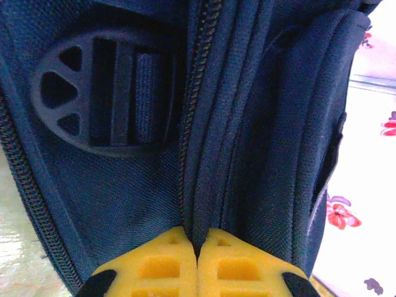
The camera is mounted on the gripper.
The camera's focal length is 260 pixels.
Input: Find the depth of the spot at <21, 130>. No need to be exact.
Output: 78mm
Input: Find the depth of the spot at <220, 256>. No need to be exact.
Output: 70mm
Input: Find the depth of the round strap buckle at <104, 91>. No need to be exact.
Output: 78mm
Input: Find the depth of the spot at <120, 176>. No need to be exact.
Output: 96mm
Input: Find the depth of the spot at <251, 35>. No need to be exact.
Output: 68mm
